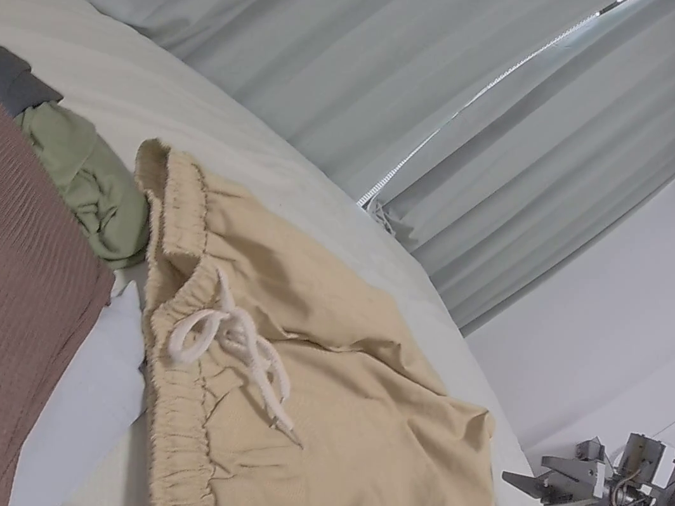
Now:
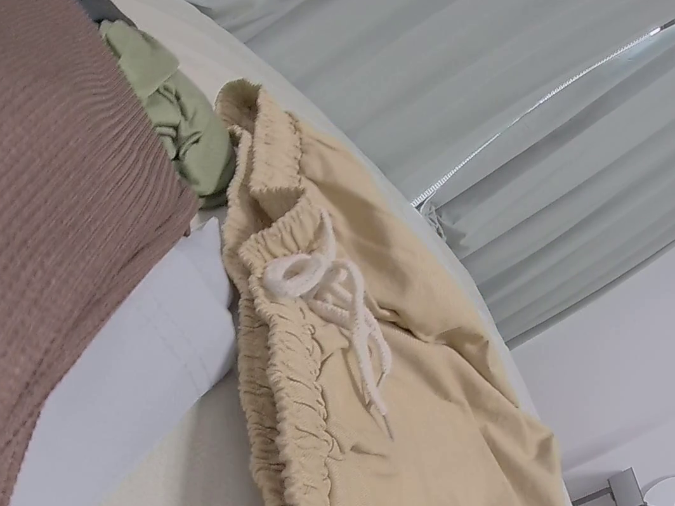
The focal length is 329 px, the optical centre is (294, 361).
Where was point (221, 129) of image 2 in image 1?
[136, 196]
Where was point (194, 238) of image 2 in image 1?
[114, 306]
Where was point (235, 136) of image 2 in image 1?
[148, 201]
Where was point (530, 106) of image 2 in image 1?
[467, 100]
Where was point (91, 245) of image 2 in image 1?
[35, 345]
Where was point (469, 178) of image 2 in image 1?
[411, 174]
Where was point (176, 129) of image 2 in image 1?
[96, 205]
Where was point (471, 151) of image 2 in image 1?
[412, 148]
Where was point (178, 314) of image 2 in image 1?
[101, 376]
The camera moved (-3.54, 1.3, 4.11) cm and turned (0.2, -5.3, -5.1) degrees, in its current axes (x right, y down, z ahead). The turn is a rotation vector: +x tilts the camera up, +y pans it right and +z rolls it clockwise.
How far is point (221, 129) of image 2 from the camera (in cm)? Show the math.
Same point in image 1: (136, 196)
Lens distortion: too large to triangulate
Depth by eye ≈ 15.6 cm
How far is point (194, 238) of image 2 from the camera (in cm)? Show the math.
Same point in image 1: (114, 306)
Lens distortion: too large to triangulate
Depth by eye ≈ 12.2 cm
